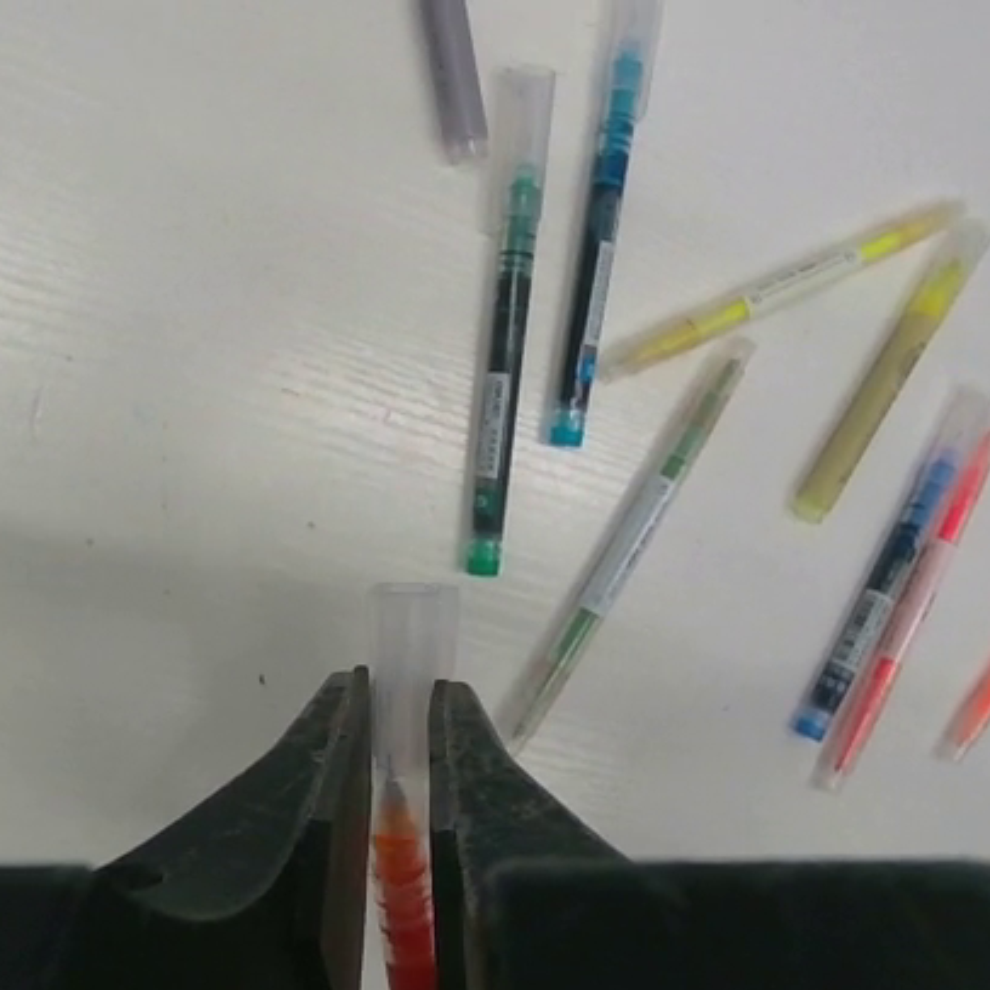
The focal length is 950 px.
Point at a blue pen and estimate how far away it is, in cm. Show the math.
Position in the image: (959, 430)
Edge pixels: (808, 738), (977, 394)
Span in pixels = √((977 - 808)² + (738 - 394)²) = 383 px
Actual span ≈ 14.1 cm
Depth = focal length · actual span / span in pixels = 950 · 14.1 / 383 = 35.0 cm
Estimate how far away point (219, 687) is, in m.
0.260
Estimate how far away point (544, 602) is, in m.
0.293
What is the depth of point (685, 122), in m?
0.282
